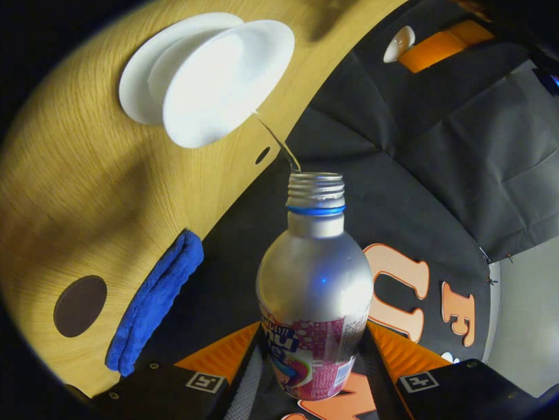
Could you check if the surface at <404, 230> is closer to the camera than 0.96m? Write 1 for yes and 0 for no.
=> 1
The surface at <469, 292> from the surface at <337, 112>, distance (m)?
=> 1.09m.
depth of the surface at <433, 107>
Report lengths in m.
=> 0.59m.
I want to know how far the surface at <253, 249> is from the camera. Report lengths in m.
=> 0.51m.
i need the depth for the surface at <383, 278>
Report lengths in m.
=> 0.55m.
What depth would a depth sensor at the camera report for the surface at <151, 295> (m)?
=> 0.24m.
